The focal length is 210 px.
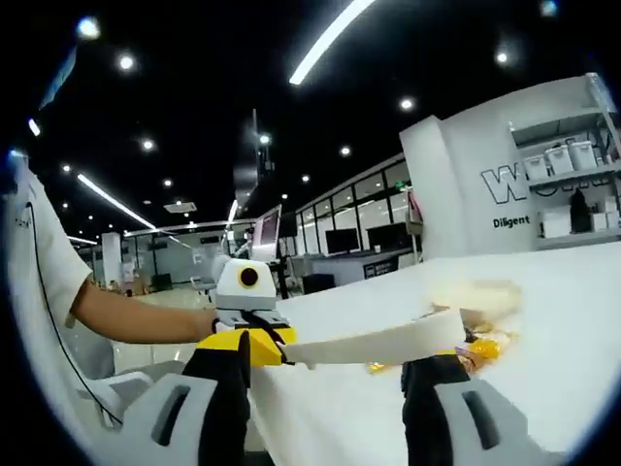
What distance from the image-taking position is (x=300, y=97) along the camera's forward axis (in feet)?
7.013

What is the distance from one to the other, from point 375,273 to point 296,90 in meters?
2.458

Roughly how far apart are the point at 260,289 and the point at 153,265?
588.0 centimetres

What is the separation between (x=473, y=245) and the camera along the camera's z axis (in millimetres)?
2192

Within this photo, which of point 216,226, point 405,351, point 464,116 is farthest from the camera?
point 216,226

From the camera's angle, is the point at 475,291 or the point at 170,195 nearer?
the point at 475,291

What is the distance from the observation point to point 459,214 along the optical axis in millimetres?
2157

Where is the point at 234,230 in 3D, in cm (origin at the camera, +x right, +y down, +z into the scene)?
(-220.1, -32.5, 478.8)

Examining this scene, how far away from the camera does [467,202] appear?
7.299 feet

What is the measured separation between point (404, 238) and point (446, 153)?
139.0cm

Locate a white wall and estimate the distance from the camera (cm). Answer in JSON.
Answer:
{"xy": [465, 184], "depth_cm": 221.3}

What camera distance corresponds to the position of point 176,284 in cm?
431.8

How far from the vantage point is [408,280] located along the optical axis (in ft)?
2.349

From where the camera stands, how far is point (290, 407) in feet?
0.540

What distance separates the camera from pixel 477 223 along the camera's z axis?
2128 millimetres

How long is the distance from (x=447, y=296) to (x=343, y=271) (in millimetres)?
2209

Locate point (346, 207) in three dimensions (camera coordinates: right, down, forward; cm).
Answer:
(59.5, -88.0, 489.6)

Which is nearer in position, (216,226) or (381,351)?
(381,351)
